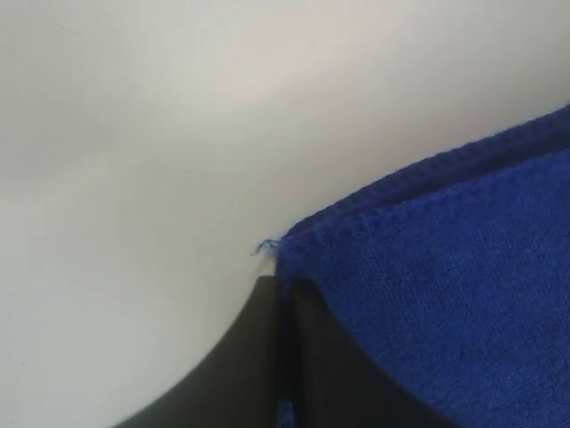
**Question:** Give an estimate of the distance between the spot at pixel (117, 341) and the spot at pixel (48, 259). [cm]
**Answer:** 4.8 cm

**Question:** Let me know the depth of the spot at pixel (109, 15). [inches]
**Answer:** Roughly 7.3 in from the viewpoint.

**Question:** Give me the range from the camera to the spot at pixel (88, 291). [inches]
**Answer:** 7.5 in.

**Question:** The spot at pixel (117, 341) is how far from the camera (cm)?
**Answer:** That's 18.6 cm.

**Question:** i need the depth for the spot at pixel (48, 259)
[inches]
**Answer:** I'd estimate 7.7 in.

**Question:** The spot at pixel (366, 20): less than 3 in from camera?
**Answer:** No.

